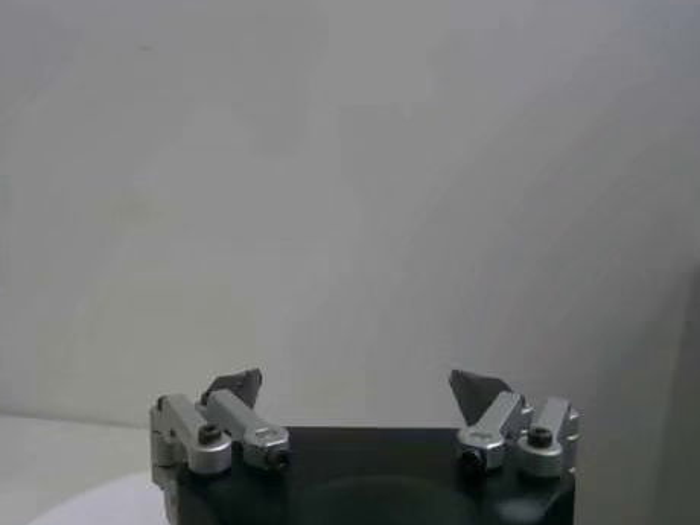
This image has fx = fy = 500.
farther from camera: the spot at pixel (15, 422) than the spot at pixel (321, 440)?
yes

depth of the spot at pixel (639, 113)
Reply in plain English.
The camera sees the spot at pixel (639, 113) at a depth of 23.6 inches.

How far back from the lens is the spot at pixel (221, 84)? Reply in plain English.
The camera sees the spot at pixel (221, 84) at a depth of 23.1 inches.

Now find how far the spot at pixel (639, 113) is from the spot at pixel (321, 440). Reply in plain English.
The distance from the spot at pixel (321, 440) to the spot at pixel (639, 113) is 24.1 inches.

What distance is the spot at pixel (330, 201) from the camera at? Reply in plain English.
In this image, the depth of the spot at pixel (330, 201) is roughly 23.4 inches.

